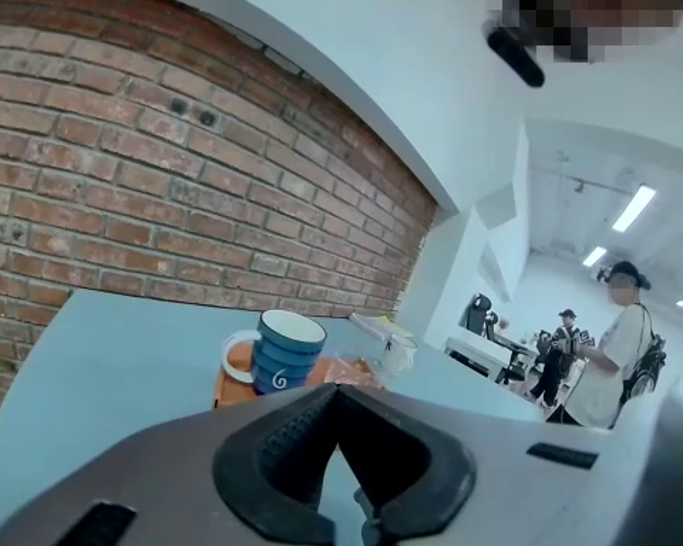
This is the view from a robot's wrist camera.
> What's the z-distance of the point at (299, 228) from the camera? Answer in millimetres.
615
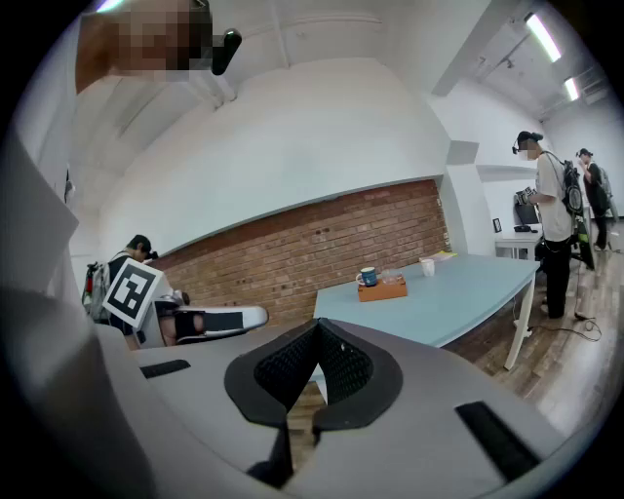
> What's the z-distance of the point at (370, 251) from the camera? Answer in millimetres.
1106
